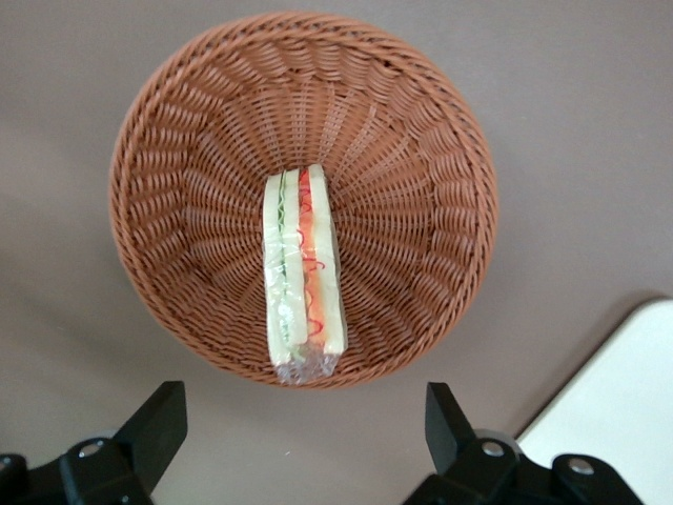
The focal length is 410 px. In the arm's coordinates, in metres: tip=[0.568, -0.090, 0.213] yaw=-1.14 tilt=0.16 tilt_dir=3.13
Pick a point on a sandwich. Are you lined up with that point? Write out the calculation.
Sandwich: at (301, 280)
Going straight down, the gripper lands at: (332, 280)
Error right in the picture ≈ -0.021 m
Error up in the picture ≈ 0.002 m
Picture right, in the arm's axes = (cos(yaw), sin(yaw)) = (cos(-1.14), sin(-1.14)) = (0.418, -0.909)
Picture up, in the arm's axes = (-sin(yaw), cos(yaw)) = (0.909, 0.418)
Move = error right × picture right + error up × picture up = -0.021 × (0.418, -0.909) + 0.002 × (0.909, 0.418) = (-0.007, 0.020) m
Target = tip + move = (0.568, -0.090) + (-0.007, 0.020) = (0.561, -0.070) m
Length of the move = √((-0.007)² + 0.020²) = 0.021 m
Lined up (within 0.02 m)? 0.021 ≥ 0.02, so no
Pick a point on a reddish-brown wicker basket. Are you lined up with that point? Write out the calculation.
Reddish-brown wicker basket: at (421, 158)
Going straight down, the gripper lands at: (332, 280)
Error right in the picture ≈ 0.067 m
Error up in the picture ≈ 0.076 m
Picture right, in the arm's axes = (cos(yaw), sin(yaw)) = (cos(-1.14), sin(-1.14)) = (0.418, -0.909)
Picture up, in the arm's axes = (-sin(yaw), cos(yaw)) = (0.909, 0.418)
Move = error right × picture right + error up × picture up = 0.067 × (0.418, -0.909) + 0.076 × (0.909, 0.418) = (0.097, -0.029) m
Target = tip + move = (0.568, -0.090) + (0.097, -0.029) = (0.665, -0.119) m
Length of the move = √(0.097² + (-0.029)²) = 0.101 m
Lined up (within 0.02 m)? 0.101 ≥ 0.02, so no
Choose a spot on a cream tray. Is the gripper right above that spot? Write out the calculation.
Cream tray: at (620, 420)
Going straight down, the gripper lands at: (332, 280)
Error right in the picture ≈ 0.284 m
Error up in the picture ≈ -0.186 m
Picture right, in the arm's axes = (cos(yaw), sin(yaw)) = (cos(-1.14), sin(-1.14)) = (0.418, -0.909)
Picture up, in the arm's axes = (-sin(yaw), cos(yaw)) = (0.909, 0.418)
Move = error right × picture right + error up × picture up = 0.284 × (0.418, -0.909) + (-0.186) × (0.909, 0.418) = (-0.050, -0.336) m
Target = tip + move = (0.568, -0.090) + (-0.050, -0.336) = (0.518, -0.426) m
Length of the move = √((-0.050)² + (-0.336)²) = 0.340 m
Lined up (within 0.02 m)? 0.340 ≥ 0.02, so no
